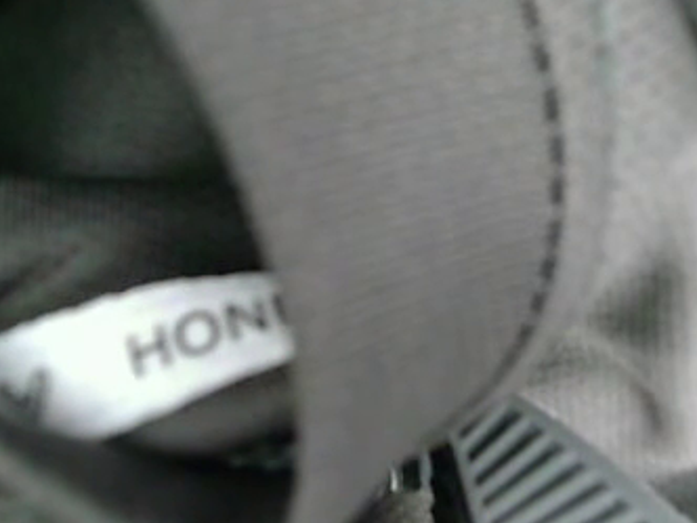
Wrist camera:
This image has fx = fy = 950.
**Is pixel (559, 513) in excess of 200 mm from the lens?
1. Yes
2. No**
2

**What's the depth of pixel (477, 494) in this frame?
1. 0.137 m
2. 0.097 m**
2

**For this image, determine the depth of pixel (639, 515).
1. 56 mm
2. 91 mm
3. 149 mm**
2

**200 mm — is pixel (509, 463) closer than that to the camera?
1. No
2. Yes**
2

